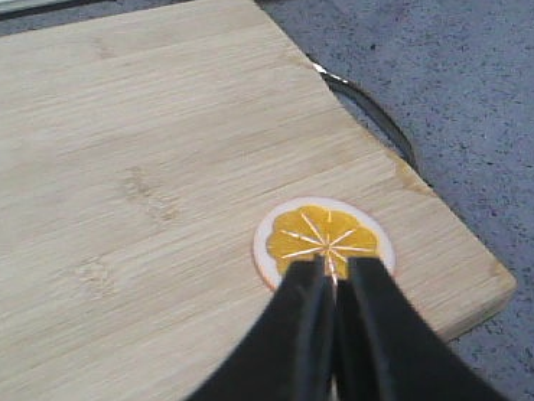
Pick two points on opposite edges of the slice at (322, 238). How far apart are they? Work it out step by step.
Real size ~ 5.6 cm
Endpoints: (255, 246), (384, 231)
Size in pixels = sqrt((384 - 255)**2 + (246 - 231)**2) = 130 px
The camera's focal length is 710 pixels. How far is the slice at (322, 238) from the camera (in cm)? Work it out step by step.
Distance from the camera = focal length * real size / size in pixels = 710 * 5.6 / 130 = 30.6 cm
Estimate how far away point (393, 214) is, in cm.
31.4
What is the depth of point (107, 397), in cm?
23.8
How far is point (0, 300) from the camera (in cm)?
25.6
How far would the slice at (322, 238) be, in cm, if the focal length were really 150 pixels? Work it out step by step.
Distance from the camera = focal length * real size / size in pixels = 150 * 5.6 / 130 = 6.5 cm
